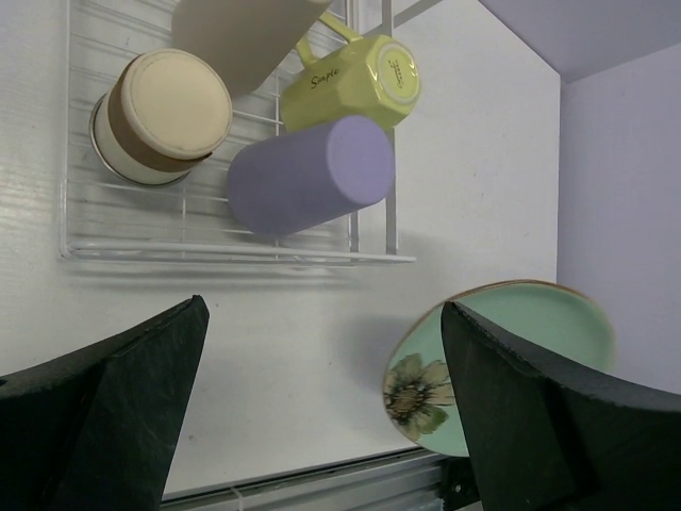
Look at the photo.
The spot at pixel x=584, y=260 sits 82.4 cm from the camera.
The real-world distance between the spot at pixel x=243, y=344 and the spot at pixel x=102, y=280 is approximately 13.7 cm.
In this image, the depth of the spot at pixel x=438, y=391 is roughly 37.5 cm.
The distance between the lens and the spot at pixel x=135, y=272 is 34.7 cm.
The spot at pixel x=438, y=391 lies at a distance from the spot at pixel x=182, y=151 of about 28.9 cm.
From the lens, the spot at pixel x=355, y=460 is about 48.8 cm away.
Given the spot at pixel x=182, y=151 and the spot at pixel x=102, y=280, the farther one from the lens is the spot at pixel x=102, y=280.
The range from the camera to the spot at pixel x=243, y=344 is 40.4 cm.
